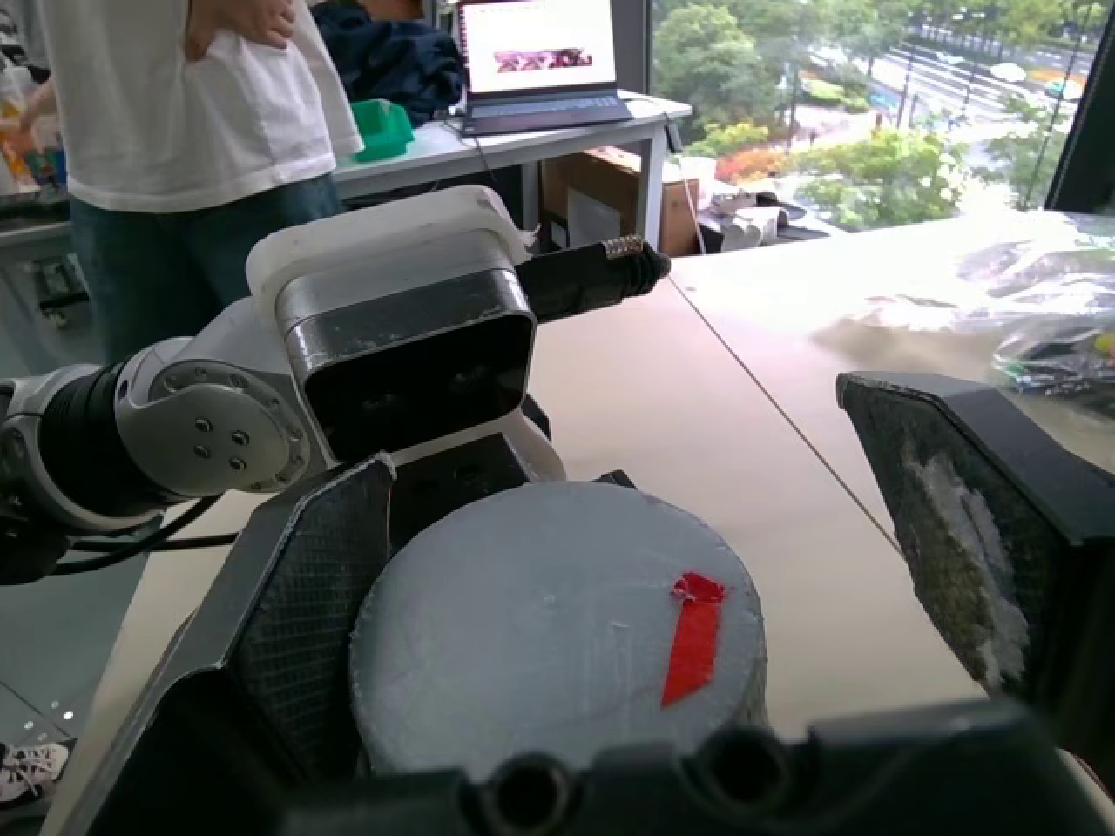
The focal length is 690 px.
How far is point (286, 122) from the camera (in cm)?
92.8
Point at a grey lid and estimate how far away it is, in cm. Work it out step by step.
Location: (513, 634)
Opposite edges: (351, 650), (759, 601)
Size in the image = √((759 - 351)² + (650 - 601)²) = 411 px
Physical size ≈ 4.6 cm
Depth = focal length · physical size / size in the image = 690 · 4.6 / 411 = 7.7 cm
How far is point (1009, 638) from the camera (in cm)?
6.5
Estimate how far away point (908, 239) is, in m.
0.693
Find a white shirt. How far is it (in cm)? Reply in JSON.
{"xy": [164, 131], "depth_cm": 87.6}
